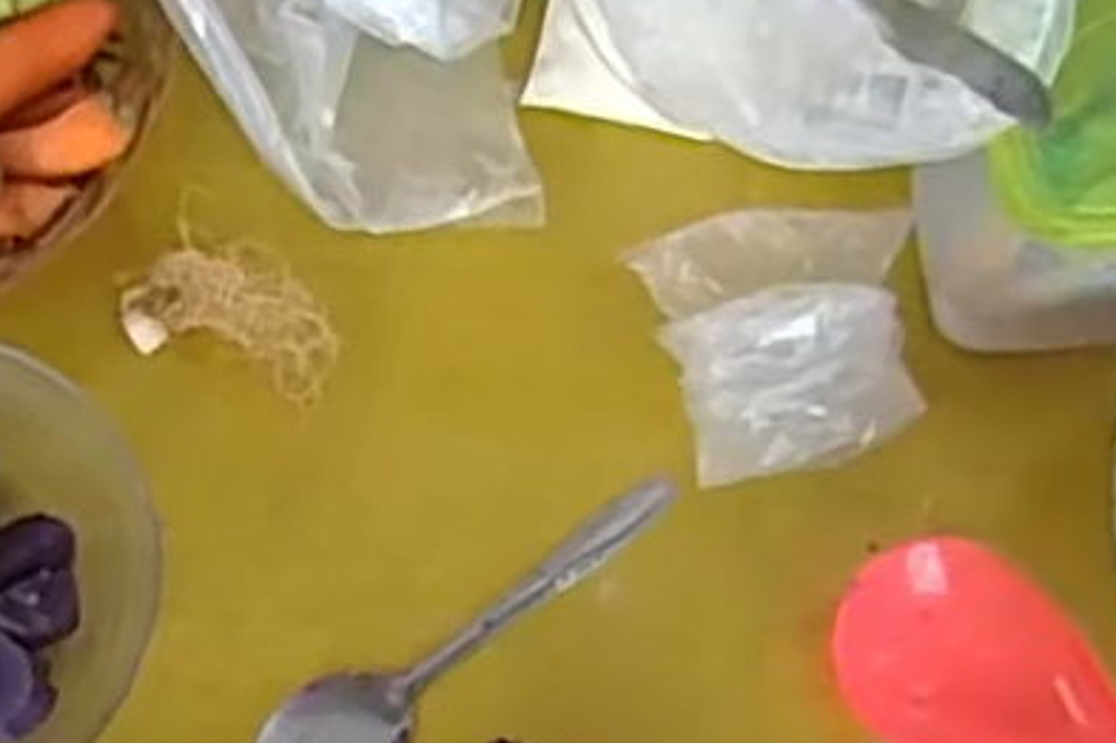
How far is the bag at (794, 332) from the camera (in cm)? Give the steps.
Endpoints: (626, 258), (899, 258)
True size ≈ 8.9 cm
Size in pixels = 899 - 626 = 273 px
Focal length ≈ 1810 px
Depth = focal length * true size / size in pixels = 1810 * 8.9 / 273 = 59.0 cm
